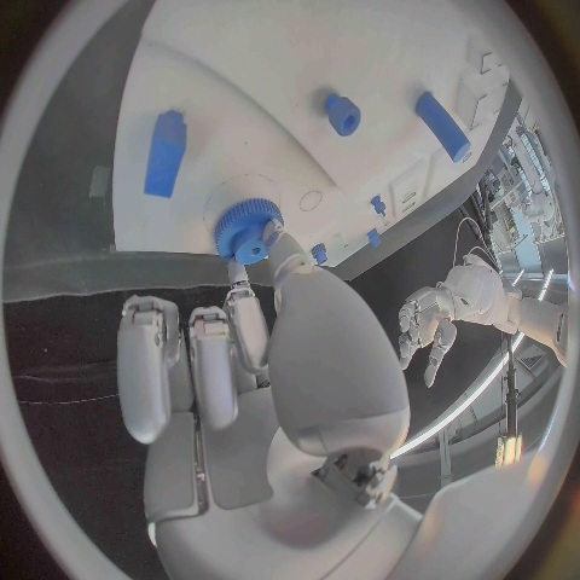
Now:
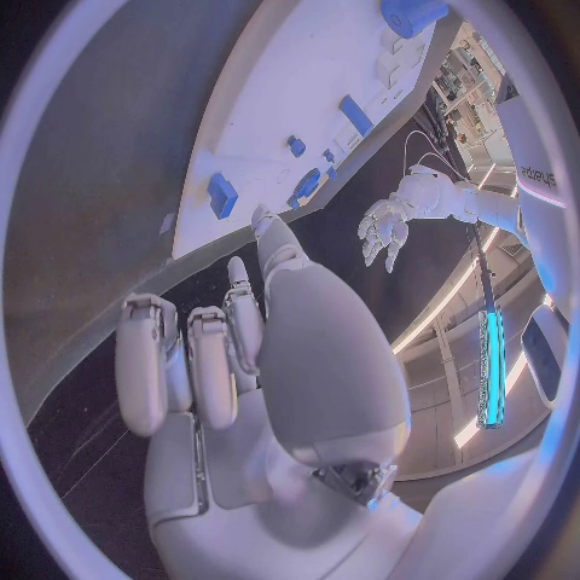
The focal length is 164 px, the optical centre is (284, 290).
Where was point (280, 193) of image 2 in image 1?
[305, 234]
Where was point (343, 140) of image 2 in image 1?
[399, 192]
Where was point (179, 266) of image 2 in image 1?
[134, 265]
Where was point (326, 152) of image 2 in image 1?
[376, 200]
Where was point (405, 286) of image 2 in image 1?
[419, 391]
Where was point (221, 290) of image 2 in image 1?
hidden
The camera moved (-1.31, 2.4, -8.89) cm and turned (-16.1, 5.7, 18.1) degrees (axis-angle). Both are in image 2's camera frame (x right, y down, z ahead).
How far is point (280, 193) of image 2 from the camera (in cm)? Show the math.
In image 1: (305, 234)
Lens distortion: too large to triangulate
Estimated depth ≈ 25.8 cm
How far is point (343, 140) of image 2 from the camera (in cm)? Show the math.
In image 1: (399, 192)
Lens distortion: too large to triangulate
Estimated depth ≈ 23.2 cm
